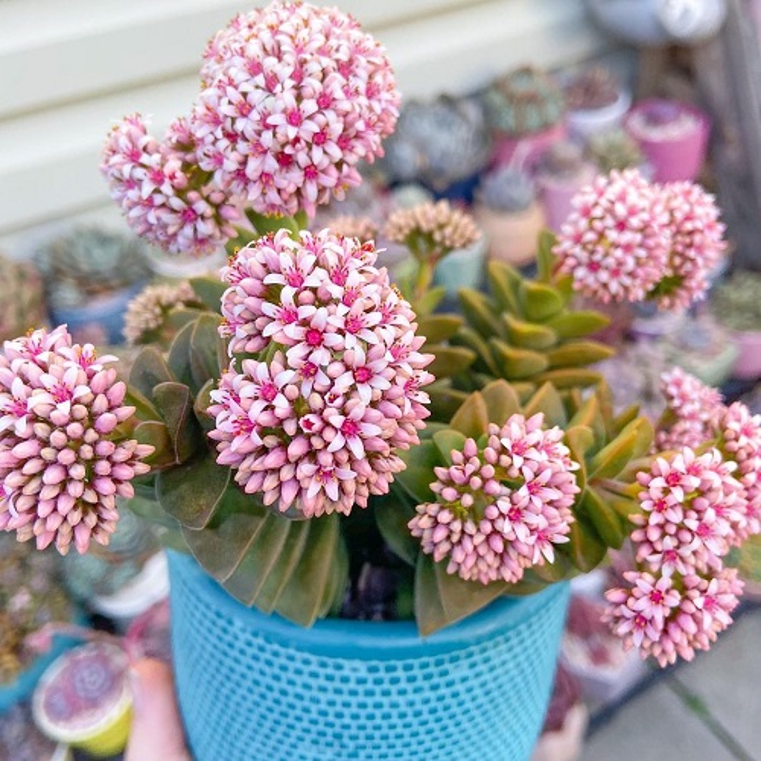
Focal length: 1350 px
- Judge whether pixel <49, 64> lies more than 50 centimetres away from the camera. Write 1 for yes and 0 for no.
- 1
- Judge whether the white pot @ <598, 117> lies more than 100 centimetres away from the camera. Write 1 for yes and 0 for no.
- 1
- Judge whether the potted succulent plant @ <92, 280> lies more than 200 centimetres away from the camera. Write 1 for yes and 0 for no.
- 0
- Judge whether the terracotta pot @ <512, 232> lies more than 210 centimetres away from the camera. Write 1 for yes and 0 for no.
- 0
